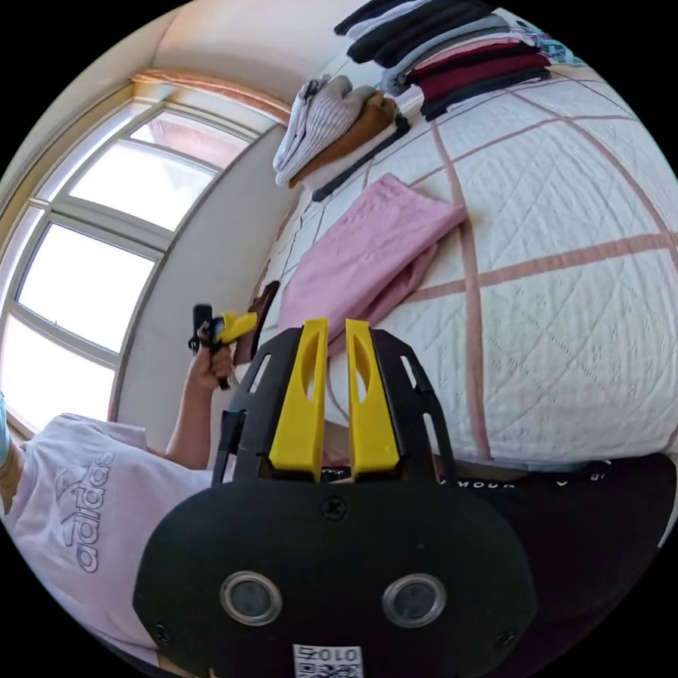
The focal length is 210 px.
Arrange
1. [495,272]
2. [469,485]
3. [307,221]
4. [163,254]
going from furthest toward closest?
[163,254] → [307,221] → [469,485] → [495,272]

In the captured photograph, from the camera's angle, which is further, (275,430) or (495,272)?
(495,272)

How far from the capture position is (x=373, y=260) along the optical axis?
0.22 metres

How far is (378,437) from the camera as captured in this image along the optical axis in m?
0.07

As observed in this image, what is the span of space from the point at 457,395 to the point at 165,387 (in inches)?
45.13

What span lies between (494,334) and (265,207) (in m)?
1.41

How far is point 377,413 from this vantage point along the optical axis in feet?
0.24

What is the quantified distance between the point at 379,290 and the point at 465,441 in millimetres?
164

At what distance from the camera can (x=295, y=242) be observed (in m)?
0.70

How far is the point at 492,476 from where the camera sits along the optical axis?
16.5cm

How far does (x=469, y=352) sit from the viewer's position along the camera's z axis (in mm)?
138

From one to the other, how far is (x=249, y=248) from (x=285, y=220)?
25.9cm

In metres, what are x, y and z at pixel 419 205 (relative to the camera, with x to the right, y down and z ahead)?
(0.086, -0.145, 0.196)

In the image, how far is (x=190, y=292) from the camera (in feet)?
2.95

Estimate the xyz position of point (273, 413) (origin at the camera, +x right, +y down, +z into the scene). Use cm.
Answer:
(-2.3, 2.6, 7.0)

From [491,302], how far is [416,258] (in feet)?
0.27

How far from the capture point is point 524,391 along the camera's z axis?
0.10 m

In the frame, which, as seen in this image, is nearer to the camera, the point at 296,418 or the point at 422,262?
the point at 296,418

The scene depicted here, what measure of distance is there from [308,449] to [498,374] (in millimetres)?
131

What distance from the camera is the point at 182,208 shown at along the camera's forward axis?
41.13 inches

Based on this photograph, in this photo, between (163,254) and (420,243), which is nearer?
(420,243)

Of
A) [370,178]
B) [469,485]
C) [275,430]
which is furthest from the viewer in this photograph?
[370,178]

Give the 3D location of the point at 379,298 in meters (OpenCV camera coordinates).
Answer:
(0.042, -0.043, 0.216)
